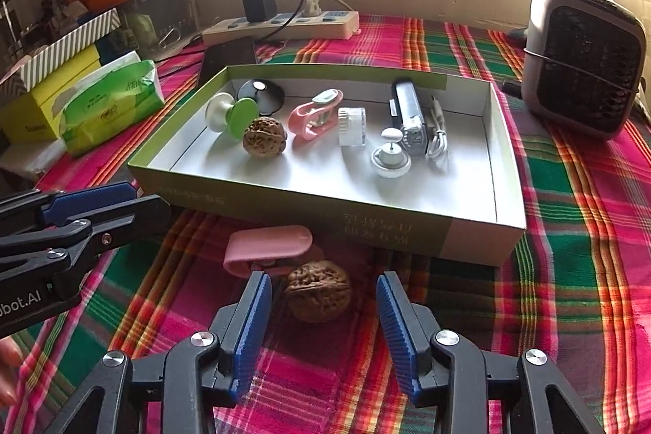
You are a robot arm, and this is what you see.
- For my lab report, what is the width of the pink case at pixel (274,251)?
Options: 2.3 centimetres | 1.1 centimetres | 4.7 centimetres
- 2.3 centimetres
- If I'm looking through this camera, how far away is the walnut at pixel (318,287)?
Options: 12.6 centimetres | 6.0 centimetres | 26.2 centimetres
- 12.6 centimetres
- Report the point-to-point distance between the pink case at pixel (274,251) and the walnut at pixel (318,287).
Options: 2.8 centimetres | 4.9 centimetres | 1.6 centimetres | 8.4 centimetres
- 2.8 centimetres
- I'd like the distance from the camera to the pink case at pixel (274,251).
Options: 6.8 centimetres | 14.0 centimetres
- 14.0 centimetres
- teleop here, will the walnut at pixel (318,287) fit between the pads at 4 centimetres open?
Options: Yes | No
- Yes
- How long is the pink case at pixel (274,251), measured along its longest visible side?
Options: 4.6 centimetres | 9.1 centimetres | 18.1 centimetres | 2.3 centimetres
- 4.6 centimetres
